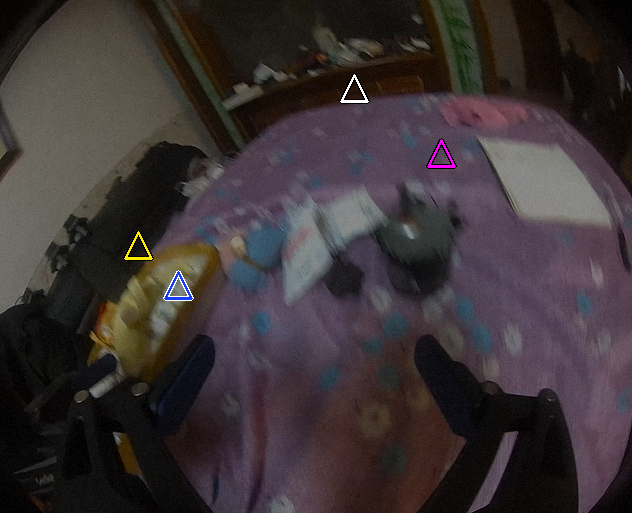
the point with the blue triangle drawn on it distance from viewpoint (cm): 25.7
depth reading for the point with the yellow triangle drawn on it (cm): 99.3
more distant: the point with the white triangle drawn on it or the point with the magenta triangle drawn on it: point with the white triangle drawn on it
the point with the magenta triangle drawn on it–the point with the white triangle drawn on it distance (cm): 91.6
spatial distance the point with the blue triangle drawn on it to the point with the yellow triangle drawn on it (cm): 104.6
